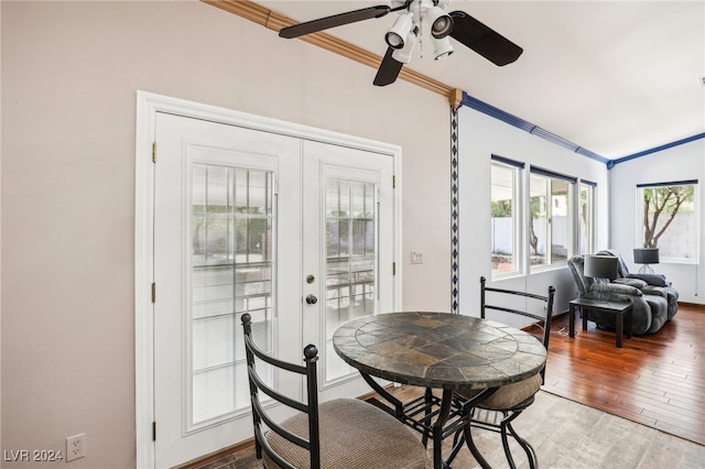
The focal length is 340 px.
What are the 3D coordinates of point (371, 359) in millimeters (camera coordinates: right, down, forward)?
(76, 494, 1348)

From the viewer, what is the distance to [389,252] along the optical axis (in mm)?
2844

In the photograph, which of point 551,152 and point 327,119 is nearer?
point 327,119

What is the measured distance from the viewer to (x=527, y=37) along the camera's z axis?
8.79ft

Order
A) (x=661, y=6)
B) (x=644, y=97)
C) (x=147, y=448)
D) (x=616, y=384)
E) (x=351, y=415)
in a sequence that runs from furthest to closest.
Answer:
(x=644, y=97) > (x=616, y=384) > (x=661, y=6) > (x=147, y=448) > (x=351, y=415)

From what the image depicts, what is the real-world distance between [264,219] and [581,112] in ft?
14.1

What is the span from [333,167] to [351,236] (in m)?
0.53

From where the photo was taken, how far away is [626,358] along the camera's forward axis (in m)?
3.59

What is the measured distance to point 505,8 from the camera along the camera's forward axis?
232cm

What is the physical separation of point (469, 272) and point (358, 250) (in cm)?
153

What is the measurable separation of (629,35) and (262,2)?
2897mm

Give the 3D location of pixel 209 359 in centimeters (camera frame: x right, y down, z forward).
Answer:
(-83, 73, 200)

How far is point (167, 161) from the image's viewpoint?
186cm

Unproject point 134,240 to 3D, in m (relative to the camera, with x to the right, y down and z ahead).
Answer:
(-1.12, 0.03, 1.75)

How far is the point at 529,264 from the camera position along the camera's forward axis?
4.56 m

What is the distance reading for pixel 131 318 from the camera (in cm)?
175

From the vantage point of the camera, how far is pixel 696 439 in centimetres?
218

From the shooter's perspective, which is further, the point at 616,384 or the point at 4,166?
the point at 616,384

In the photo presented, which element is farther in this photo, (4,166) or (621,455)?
(621,455)

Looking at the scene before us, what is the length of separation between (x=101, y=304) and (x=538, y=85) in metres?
4.05

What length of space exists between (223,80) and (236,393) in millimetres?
1891

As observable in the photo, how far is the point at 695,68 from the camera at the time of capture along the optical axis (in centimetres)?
346

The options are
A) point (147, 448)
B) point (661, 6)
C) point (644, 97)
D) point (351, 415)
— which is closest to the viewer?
point (351, 415)
